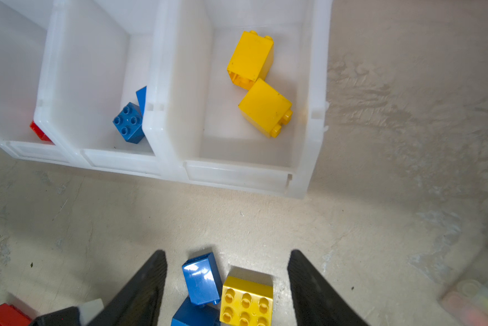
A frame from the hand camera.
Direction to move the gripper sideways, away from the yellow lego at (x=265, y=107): left.
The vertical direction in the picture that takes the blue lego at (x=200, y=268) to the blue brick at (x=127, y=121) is up.
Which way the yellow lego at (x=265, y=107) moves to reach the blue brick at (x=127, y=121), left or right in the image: left.
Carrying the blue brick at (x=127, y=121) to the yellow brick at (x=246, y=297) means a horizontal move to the right in the frame.
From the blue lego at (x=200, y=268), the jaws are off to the right as seen in the photo.
